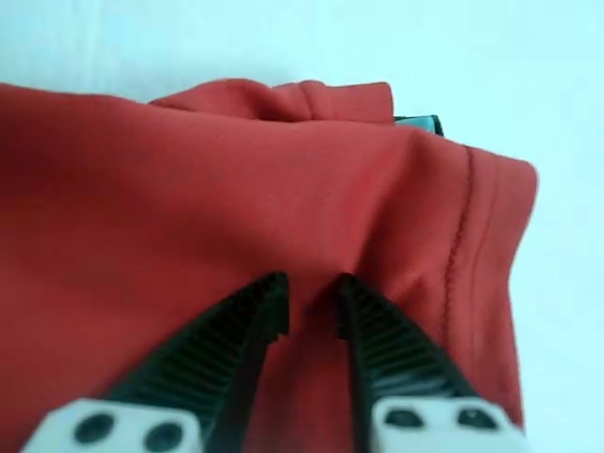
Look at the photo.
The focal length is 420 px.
Is the point at x=260, y=225 in front of the point at x=104, y=416, as seen from the camera? (yes/no)
Answer:
no
From the camera's viewpoint, is the point at x=450, y=411 closer in than the point at x=555, y=214? (yes/no)
Answer:
yes
How much is the distance from the point at x=260, y=225 to the point at x=274, y=294? Give it in mm. Answer in a sentence.
Answer:
The point at x=274, y=294 lies at a distance from the point at x=260, y=225 of about 21 mm.
At what distance from the camera does the point at x=418, y=363 appear? Give it in mm. Answer in a sentence.
Answer:
The scene depth at the point at x=418, y=363 is 92 mm.
the depth at the point at x=101, y=230? Give it in mm. Answer in a sentence.
Answer:
The point at x=101, y=230 has a depth from the camera of 117 mm.
Camera-to-point at x=274, y=294 range? Give it in mm. Answer in a sentence.
Answer:
The range from the camera to the point at x=274, y=294 is 119 mm.
